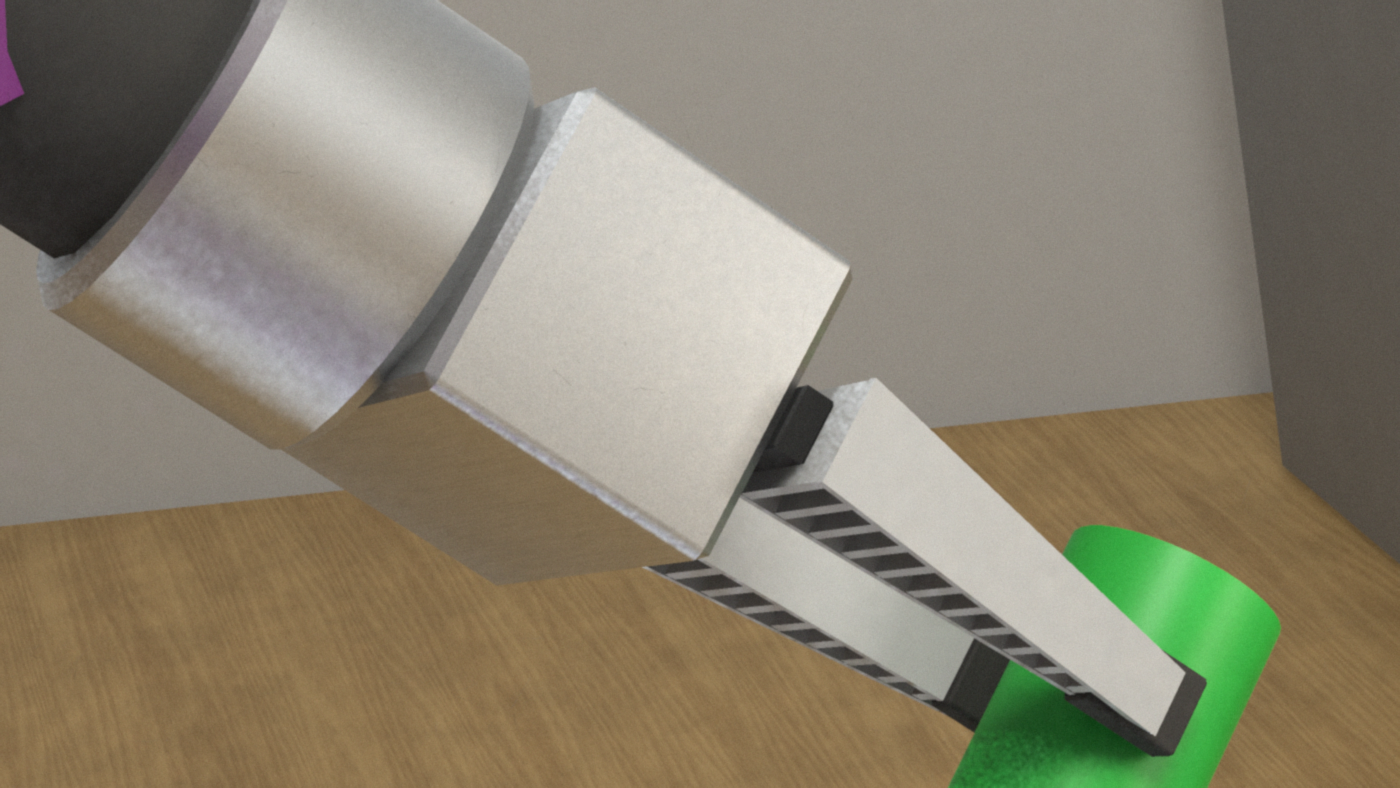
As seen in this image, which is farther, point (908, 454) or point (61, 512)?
point (61, 512)

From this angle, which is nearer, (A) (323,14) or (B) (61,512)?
(A) (323,14)

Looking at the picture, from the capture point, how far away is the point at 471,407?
24.29 inches

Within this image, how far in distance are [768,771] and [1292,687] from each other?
0.324m

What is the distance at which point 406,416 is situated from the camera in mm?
635

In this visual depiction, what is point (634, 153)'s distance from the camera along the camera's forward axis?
0.631 m

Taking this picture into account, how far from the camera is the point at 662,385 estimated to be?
63.0cm

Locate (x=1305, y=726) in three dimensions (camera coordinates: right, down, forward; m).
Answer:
(0.362, 0.199, 2.479)

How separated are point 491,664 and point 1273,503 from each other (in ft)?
1.757

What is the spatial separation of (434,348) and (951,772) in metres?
1.909

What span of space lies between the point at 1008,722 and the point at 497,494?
3.98 inches

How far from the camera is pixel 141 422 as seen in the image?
10.137ft

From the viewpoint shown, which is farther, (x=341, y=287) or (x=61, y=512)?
(x=61, y=512)

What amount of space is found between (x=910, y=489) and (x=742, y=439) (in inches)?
1.08

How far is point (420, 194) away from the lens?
62.2cm

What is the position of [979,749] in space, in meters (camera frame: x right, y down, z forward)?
(0.047, 0.060, 0.694)

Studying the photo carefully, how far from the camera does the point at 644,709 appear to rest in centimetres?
265.6

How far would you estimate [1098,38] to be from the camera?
287.3 cm

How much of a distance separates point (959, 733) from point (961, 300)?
0.499 m

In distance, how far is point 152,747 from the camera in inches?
107.49

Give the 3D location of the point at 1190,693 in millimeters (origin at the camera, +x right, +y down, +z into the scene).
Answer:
(81, 49, 682)
